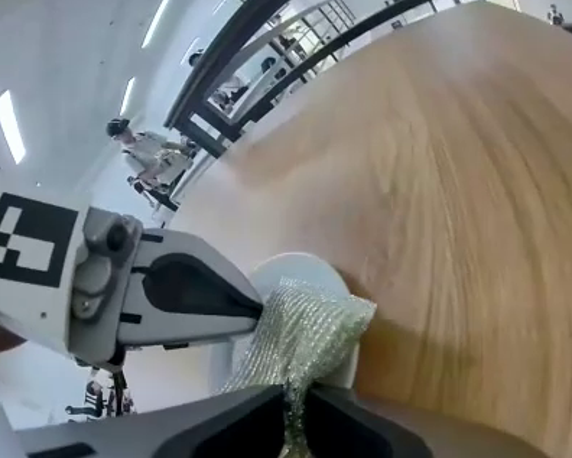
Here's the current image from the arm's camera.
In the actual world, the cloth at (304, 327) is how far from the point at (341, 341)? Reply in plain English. Straight-line distance, the cloth at (304, 327) to the point at (341, 341): 0.022 m.
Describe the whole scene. A gripper with pale jaws and dark tips is over a wooden table, where a shiny, ribbed, greenish-silver piece of mesh-like material lies over a round white dish. A black-and-white square marker is visible on the left side of the gripper. In the background is a bright room with ceiling lights, dark-framed furniture and a few people.
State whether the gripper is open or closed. Partly open, with cloth between the fingers
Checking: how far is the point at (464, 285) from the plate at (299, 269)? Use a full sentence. In the real scene, the point at (464, 285) and the plate at (299, 269) are separated by 0.106 m, point to point.
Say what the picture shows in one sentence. A gripper is handling a shimmery, mesh-like cloth over a white dish on a wooden table in a brightly lit room.
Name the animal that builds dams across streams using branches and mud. The beaver
